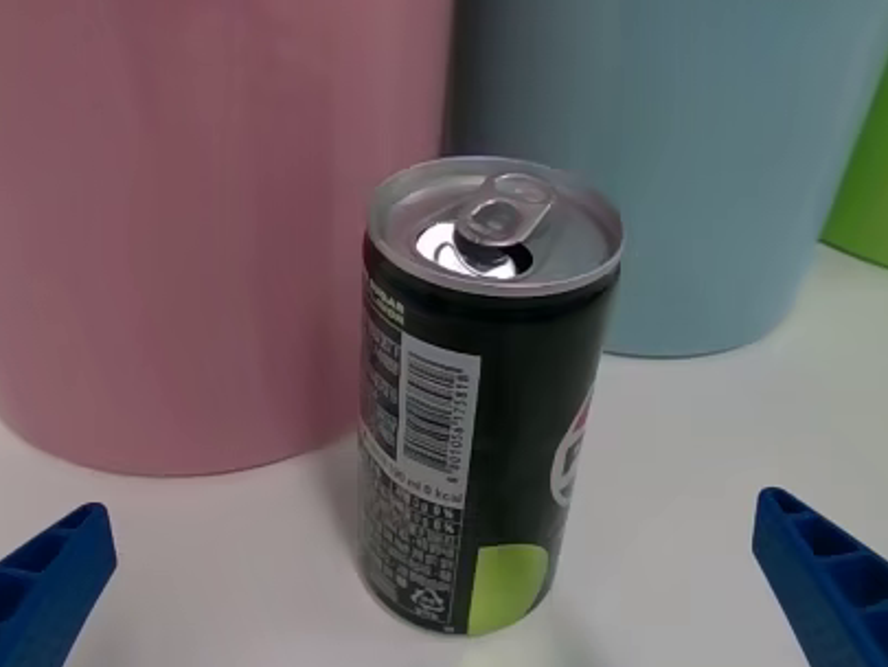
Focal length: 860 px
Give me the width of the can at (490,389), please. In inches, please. 1.9 inches
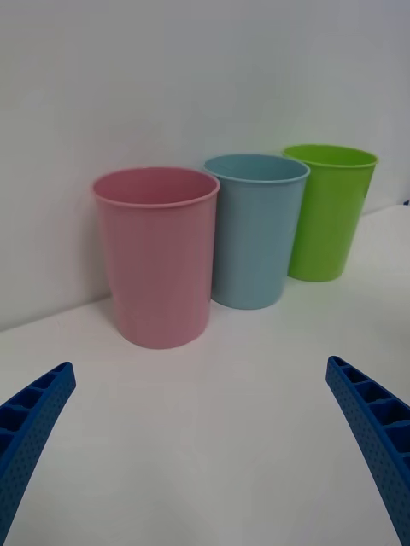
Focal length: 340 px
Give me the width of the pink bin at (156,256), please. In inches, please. 5.7 inches
